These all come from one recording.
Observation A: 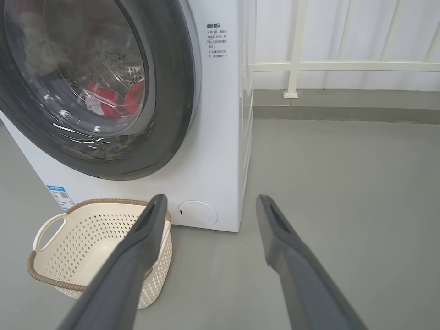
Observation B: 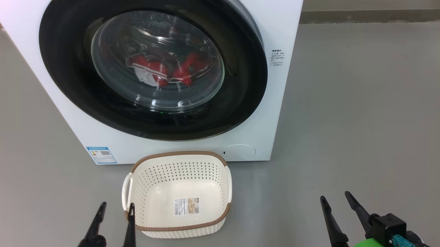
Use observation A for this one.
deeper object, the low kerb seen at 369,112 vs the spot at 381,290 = the low kerb seen at 369,112
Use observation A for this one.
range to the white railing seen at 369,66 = 40.8 inches
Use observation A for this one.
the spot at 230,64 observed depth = 13.3 inches
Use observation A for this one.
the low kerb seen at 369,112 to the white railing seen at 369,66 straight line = 8.1 inches
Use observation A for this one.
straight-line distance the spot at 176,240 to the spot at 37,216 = 19.1 inches
